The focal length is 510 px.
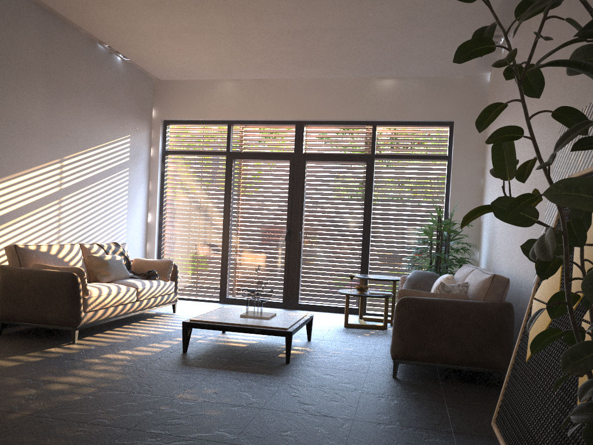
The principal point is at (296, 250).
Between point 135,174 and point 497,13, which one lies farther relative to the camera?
point 135,174

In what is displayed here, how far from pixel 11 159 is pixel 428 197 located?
5.42m

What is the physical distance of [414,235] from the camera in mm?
7636

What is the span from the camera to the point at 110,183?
724 cm

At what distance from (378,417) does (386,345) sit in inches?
91.4

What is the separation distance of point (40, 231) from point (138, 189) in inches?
88.5

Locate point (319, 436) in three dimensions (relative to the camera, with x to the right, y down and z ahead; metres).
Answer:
(0.13, 1.06, 2.95)

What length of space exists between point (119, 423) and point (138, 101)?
6.02 m

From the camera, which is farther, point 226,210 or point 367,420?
point 226,210

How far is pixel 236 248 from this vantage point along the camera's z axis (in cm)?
822

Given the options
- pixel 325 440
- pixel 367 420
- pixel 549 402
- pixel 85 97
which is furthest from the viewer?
pixel 85 97

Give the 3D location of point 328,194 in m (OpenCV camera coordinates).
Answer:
(0.49, -0.87, 7.89)

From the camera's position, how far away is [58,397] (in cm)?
337

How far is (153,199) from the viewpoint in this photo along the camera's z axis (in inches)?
327

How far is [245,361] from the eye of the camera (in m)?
4.56

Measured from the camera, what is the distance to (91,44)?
261 inches

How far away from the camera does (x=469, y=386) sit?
4154 millimetres

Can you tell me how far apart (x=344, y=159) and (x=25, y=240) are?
14.6 ft

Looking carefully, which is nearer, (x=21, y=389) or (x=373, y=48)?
(x=21, y=389)

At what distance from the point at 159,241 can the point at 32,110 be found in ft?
10.4

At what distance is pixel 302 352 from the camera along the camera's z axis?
5038 mm

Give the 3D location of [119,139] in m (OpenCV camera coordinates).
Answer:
(-2.55, -1.60, 7.39)

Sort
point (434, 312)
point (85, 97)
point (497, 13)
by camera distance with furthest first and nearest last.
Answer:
point (85, 97), point (497, 13), point (434, 312)
